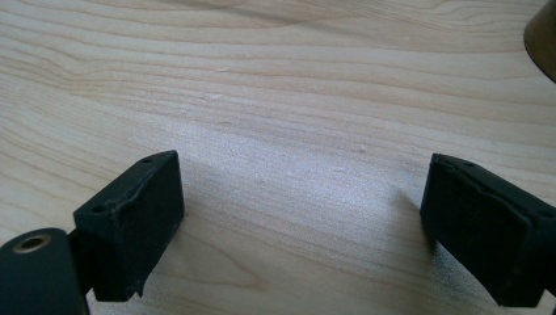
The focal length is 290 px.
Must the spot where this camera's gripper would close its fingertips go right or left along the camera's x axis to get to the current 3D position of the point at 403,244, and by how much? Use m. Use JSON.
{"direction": "right", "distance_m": 0.033}

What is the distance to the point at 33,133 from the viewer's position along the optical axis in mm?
113

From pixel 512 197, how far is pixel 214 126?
0.10 meters

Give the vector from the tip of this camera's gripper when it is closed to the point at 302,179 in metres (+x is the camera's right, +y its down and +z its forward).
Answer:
(0.000, -0.001, -0.007)

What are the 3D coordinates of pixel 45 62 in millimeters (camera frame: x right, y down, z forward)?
(-107, -44, 130)

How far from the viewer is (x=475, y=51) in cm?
13.4

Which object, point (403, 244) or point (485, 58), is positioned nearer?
point (403, 244)

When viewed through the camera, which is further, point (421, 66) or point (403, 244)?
point (421, 66)

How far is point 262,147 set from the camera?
111 mm

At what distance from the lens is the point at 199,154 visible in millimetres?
109

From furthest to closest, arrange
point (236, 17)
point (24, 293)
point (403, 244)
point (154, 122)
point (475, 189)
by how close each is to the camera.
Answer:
point (236, 17), point (154, 122), point (403, 244), point (475, 189), point (24, 293)

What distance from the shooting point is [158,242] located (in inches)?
2.81

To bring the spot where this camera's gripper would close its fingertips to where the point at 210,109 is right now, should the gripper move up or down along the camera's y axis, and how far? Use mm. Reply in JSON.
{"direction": "up", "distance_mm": 29}

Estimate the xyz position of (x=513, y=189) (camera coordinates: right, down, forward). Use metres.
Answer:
(0.054, 0.007, 0.065)

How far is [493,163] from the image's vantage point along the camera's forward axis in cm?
10.8

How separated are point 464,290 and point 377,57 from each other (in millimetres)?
100

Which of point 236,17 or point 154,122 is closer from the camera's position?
point 154,122

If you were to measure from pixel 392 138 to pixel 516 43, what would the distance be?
0.09 meters

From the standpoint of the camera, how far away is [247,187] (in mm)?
103

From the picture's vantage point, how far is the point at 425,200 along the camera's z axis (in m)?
0.09

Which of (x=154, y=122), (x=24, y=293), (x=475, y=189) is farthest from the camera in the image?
(x=154, y=122)

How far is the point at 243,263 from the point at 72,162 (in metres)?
0.08

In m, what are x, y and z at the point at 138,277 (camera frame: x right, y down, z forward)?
(-0.030, 0.026, 0.062)

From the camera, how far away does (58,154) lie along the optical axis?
0.11 m

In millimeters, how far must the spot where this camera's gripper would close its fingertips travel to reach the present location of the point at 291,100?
34

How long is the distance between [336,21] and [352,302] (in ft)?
0.41

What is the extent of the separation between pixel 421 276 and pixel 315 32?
0.11 metres
